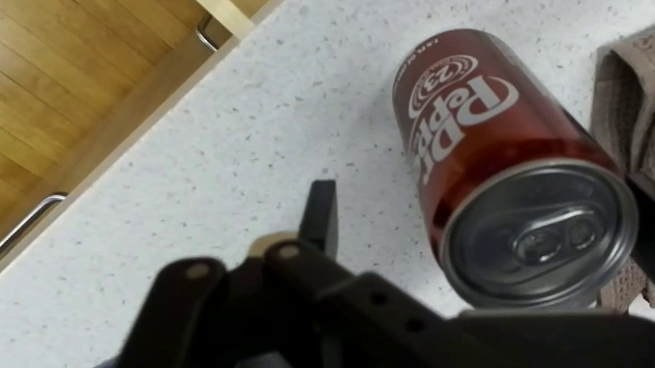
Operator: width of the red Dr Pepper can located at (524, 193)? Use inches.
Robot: 2.1 in
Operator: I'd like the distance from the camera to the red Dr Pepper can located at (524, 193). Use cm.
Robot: 13.2 cm
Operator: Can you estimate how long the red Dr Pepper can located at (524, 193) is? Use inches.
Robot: 4.2 in
